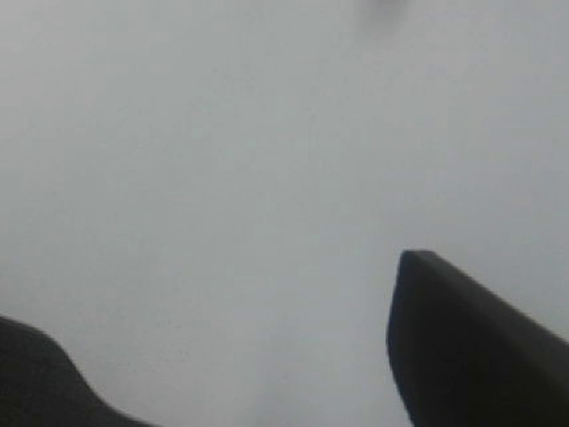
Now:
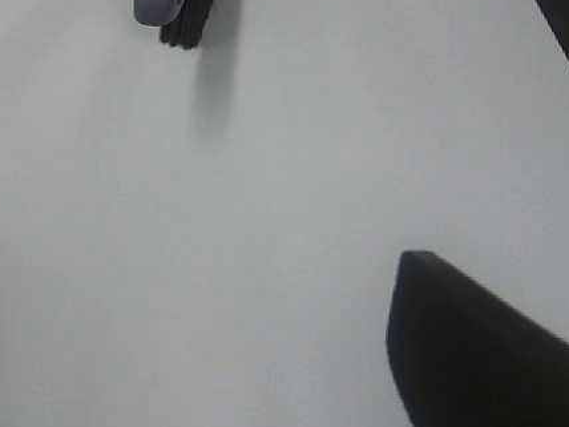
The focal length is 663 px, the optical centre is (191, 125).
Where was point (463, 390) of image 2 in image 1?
on the gripper
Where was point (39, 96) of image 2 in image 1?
out of view
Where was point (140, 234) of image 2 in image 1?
[287, 131]
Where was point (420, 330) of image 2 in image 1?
on the gripper
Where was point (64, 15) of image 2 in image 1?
out of view
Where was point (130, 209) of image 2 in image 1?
[280, 100]
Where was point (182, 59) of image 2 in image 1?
out of view
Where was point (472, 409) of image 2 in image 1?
on the gripper
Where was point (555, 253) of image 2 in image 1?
out of view
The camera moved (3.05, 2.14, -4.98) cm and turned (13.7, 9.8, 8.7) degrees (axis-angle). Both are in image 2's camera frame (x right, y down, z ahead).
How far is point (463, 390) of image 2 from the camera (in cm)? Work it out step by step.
Match in image 1: it moves with the camera, so can't triangulate
Depth by eye: about 9.6 cm
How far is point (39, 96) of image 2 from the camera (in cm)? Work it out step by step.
Match in image 1: out of view, so can't triangulate
Depth by eye: about 52.0 cm
